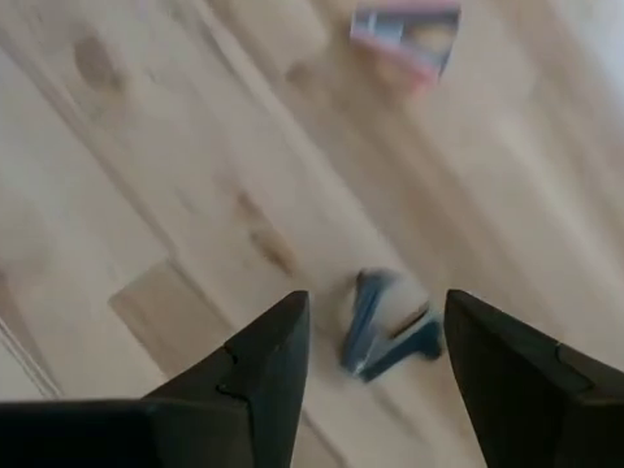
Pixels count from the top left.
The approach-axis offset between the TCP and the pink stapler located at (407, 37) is 14 cm.
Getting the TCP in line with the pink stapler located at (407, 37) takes 2 cm right and 7 cm up.
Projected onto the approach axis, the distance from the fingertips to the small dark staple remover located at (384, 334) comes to 9 cm.
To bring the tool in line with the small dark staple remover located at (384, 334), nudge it right.
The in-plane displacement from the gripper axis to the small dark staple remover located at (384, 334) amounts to 1 cm right and 7 cm down.
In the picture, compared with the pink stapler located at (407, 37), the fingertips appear lower.
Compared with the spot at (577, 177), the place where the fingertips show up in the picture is lower.
